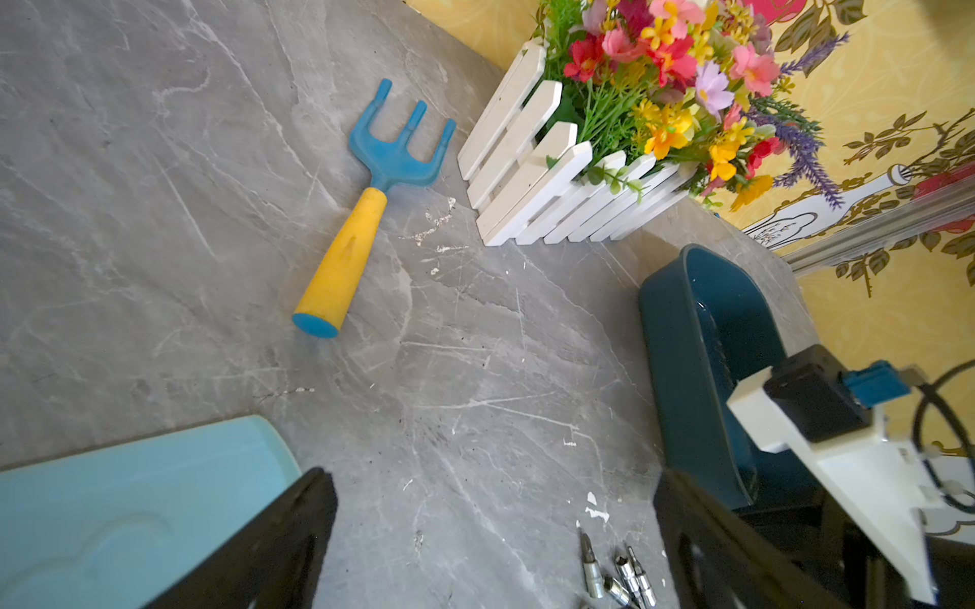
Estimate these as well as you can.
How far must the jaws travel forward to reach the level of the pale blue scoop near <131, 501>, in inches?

Approx. 1.1 inches.

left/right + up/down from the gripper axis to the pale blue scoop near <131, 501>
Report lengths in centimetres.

14.9 centimetres left, 4.7 centimetres down.

